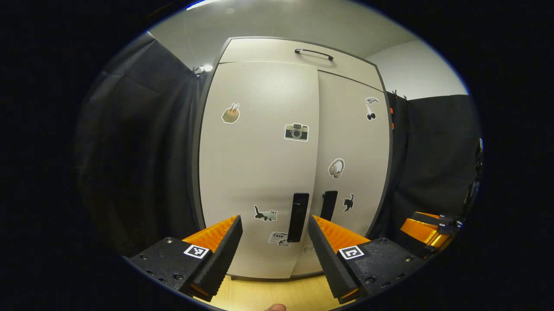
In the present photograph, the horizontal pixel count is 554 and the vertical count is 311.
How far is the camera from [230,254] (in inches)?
3.44

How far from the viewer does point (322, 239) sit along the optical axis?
9.3 cm

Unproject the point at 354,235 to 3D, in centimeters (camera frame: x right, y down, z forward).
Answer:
(6.7, 7.6, 8.7)

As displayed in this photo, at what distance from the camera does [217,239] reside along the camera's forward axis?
90 mm

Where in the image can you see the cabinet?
[277, 164]

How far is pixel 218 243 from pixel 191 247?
2.7cm

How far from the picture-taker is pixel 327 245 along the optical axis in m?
0.081

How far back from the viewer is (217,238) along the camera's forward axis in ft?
0.303

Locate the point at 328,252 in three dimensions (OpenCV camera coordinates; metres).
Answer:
(0.037, 0.077, 0.072)

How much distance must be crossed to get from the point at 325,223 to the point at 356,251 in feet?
0.200

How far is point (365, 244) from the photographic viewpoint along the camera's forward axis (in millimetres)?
65

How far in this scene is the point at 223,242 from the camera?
0.085 metres

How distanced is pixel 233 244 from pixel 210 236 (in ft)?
0.084

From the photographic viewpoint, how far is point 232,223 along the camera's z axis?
124mm
